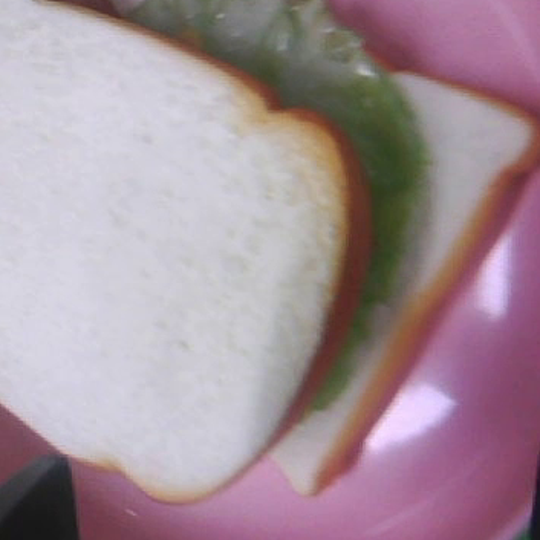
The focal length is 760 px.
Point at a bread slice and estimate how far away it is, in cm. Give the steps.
Location: (120, 240)
Endpoints: (11, 410), (180, 49)
Size in the image = sqrt((180 - 11)**2 + (410 - 49)**2) = 399 px
True size ~ 9.9 cm
Depth = focal length * true size / size in the image = 760 * 9.9 / 399 = 18.9 cm
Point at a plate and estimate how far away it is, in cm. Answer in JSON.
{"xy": [522, 363], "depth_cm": 18.7}
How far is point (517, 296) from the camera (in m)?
0.189
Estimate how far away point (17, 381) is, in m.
0.194
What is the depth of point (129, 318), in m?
0.179
